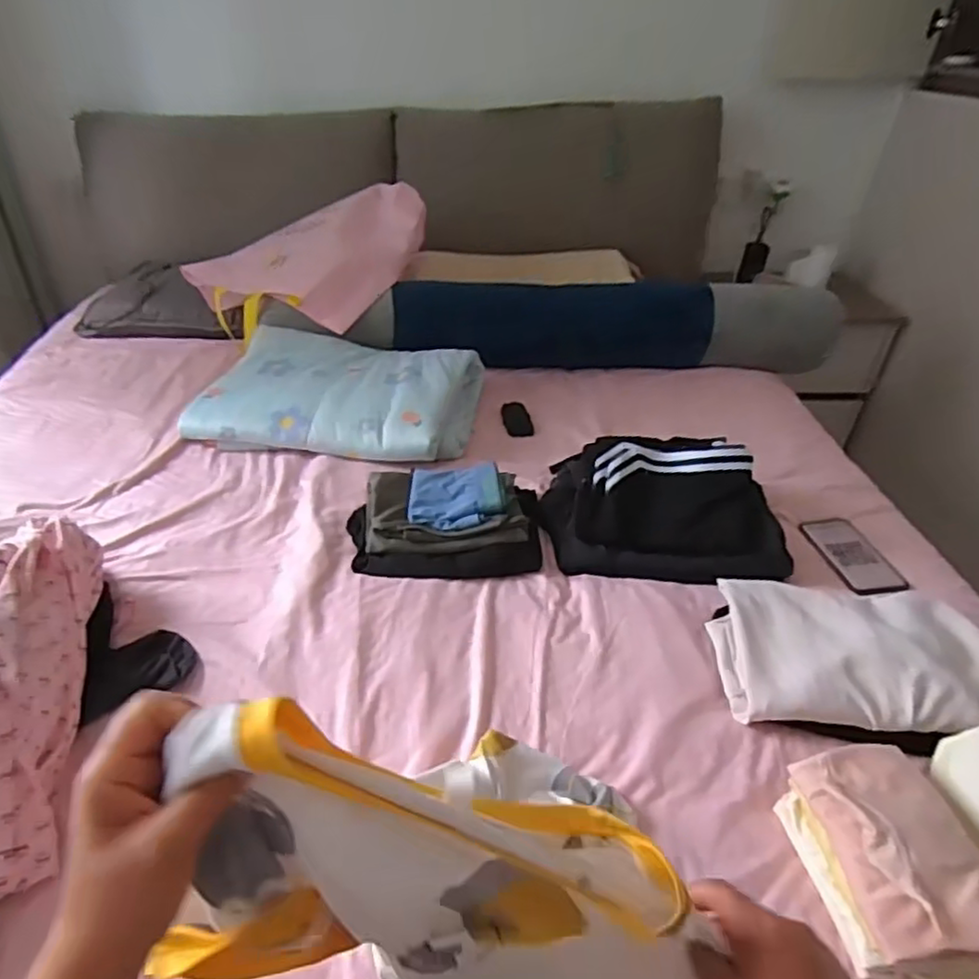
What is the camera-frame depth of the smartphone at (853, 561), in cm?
98.4
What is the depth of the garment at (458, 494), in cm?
101.7
